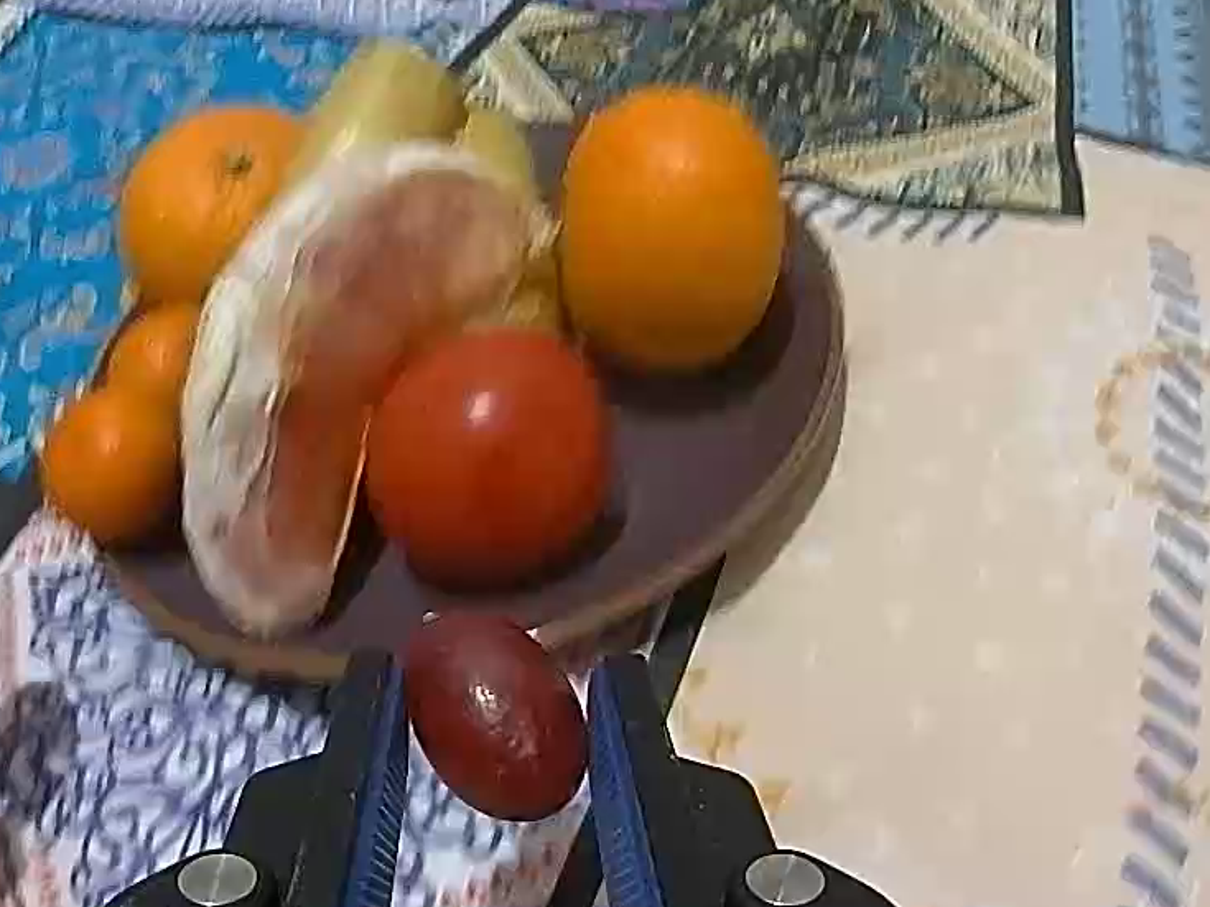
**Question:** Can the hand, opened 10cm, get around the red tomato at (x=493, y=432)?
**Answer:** Yes.

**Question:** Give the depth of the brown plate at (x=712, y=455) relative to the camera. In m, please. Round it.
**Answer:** 0.21m.

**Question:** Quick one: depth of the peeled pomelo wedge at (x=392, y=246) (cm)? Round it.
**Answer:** 20cm.

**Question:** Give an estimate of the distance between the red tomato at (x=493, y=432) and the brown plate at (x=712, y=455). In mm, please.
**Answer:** 54mm.

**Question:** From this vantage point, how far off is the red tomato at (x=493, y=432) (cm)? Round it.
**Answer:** 19cm.

